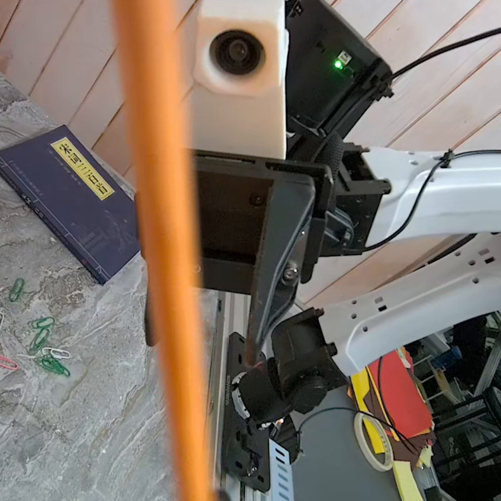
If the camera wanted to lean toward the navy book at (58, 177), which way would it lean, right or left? left
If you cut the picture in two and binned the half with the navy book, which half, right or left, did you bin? left
